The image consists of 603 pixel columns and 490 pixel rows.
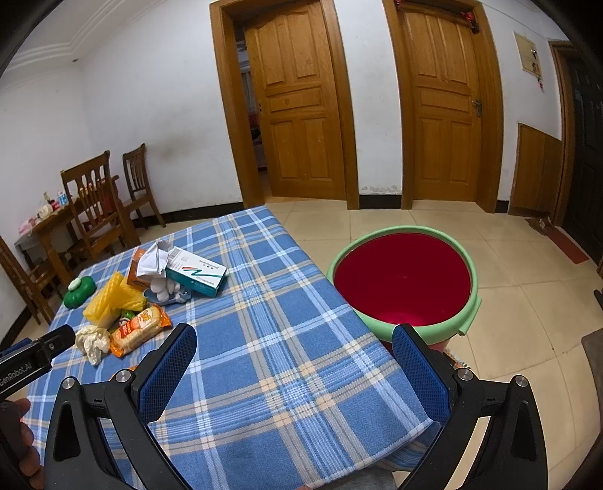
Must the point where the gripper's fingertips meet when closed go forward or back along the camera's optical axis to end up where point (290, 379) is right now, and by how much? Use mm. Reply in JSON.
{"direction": "forward", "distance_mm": 57}

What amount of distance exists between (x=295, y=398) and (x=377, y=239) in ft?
1.099

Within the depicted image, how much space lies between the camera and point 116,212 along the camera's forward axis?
4.027 feet

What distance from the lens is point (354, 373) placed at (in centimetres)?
18.1

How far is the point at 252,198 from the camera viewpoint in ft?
6.462

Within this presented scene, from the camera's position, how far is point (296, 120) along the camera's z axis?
5.854 feet

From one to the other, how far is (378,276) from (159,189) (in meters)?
2.328

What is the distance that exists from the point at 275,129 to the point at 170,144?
3.252 feet

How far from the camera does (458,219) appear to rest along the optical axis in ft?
4.943

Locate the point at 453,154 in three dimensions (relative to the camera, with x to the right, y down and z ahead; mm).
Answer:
(1391, -913, 1568)

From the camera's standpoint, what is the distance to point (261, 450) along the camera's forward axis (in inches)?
5.16

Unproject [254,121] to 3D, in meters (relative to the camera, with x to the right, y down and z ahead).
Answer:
(-0.431, -1.408, 2.095)

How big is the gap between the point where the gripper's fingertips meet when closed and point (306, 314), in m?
0.124

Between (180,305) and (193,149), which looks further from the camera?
(193,149)

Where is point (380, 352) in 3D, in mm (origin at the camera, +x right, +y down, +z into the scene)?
(77, 87, 193)

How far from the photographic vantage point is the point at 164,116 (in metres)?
1.576

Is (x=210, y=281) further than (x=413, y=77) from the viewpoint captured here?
No

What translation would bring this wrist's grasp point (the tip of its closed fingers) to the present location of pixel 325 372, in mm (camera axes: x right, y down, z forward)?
(24, 64, 57)

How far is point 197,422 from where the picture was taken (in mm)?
153

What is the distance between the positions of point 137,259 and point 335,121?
182.7cm

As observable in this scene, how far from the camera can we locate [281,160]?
2066mm

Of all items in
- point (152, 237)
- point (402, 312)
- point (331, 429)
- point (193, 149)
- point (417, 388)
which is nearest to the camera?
point (417, 388)

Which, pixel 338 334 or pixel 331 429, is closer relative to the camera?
pixel 331 429

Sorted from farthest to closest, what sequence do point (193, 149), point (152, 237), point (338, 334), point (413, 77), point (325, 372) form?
point (152, 237) → point (193, 149) → point (413, 77) → point (338, 334) → point (325, 372)

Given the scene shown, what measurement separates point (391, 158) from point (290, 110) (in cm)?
96.0

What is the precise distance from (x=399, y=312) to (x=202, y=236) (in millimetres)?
481

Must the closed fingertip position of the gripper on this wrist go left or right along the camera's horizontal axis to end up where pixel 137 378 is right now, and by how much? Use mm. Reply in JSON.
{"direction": "left", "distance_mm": 58}
